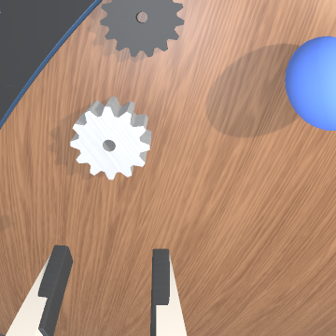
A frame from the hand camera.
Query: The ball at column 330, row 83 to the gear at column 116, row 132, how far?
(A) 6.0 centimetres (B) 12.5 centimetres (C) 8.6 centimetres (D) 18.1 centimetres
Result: B
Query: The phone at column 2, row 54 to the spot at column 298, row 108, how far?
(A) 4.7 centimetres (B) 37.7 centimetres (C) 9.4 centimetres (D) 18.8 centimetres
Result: D
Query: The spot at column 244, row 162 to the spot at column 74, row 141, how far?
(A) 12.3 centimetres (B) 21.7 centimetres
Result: A
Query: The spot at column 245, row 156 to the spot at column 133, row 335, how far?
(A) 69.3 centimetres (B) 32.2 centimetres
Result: B
